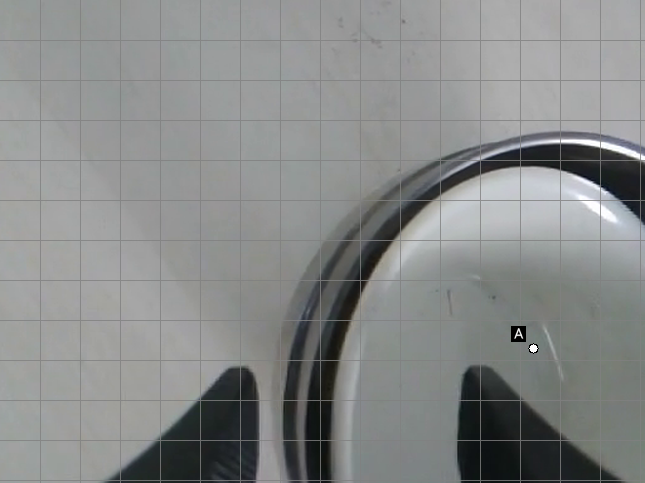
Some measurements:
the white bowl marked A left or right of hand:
right
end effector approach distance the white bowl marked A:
8.3 cm
